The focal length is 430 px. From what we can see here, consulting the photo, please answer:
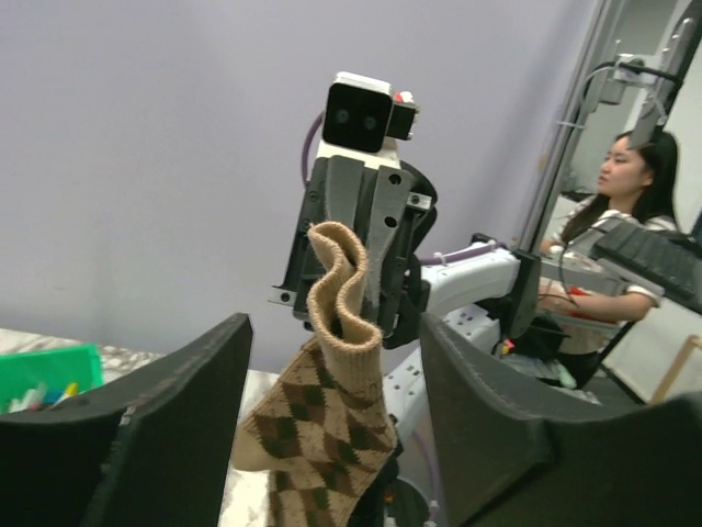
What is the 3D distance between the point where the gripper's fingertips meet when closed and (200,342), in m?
0.050

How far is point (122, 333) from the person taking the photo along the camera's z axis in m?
0.788

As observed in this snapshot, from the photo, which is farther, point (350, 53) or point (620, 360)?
point (620, 360)

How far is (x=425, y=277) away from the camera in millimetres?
431

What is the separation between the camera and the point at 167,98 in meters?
0.653

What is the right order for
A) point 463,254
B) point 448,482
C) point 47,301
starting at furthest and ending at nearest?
point 47,301, point 463,254, point 448,482

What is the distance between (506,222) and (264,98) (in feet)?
1.487

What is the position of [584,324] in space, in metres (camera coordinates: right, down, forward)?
(0.691, 0.167, 1.285)

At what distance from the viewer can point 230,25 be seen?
2.047 feet

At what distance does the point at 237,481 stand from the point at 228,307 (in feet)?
1.044

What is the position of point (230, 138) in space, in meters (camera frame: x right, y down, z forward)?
(-0.197, -0.206, 0.680)

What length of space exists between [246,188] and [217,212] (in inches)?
2.54

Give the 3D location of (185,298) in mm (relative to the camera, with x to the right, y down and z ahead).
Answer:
(-304, 52, 772)

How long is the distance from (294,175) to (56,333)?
1.736 ft

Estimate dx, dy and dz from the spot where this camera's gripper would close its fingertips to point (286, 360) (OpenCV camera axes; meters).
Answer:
(-0.123, 0.157, 0.676)

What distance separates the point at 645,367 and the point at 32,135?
312.8 cm

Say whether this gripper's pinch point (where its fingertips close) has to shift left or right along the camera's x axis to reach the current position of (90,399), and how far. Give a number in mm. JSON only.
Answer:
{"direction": "left", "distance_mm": 40}

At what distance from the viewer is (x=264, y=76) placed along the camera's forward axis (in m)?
0.650

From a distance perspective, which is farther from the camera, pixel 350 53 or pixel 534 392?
pixel 350 53

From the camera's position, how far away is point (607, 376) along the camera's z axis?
9.274 feet

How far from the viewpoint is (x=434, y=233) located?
0.752m

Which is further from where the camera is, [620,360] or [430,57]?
[620,360]

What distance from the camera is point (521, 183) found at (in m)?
0.731

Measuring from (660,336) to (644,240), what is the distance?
7.993 feet

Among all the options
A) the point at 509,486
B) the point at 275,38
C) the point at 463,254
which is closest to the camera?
the point at 509,486

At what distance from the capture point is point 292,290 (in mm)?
271

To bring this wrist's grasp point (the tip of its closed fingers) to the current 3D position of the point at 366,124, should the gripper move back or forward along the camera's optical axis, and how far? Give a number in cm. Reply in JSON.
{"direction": "forward", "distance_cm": 12.8}
